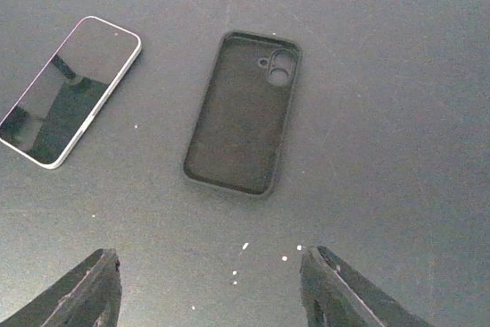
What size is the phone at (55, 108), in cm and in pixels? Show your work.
Real size ≈ 15.0 cm
Edges: (22, 155), (115, 25)
Size in pixels = √((115 − 22)² + (155 − 25)²) = 160 px
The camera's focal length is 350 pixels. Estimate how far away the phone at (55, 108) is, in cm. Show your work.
Distance from the camera = focal length × real size / size in pixels = 350 × 15.0 / 160 = 32.8 cm
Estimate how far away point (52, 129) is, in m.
0.307
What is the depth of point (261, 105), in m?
0.303
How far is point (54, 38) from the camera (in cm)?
34.9
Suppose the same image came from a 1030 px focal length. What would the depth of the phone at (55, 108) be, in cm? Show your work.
Distance from the camera = focal length × real size / size in pixels = 1030 × 15.0 / 160 = 96.6 cm
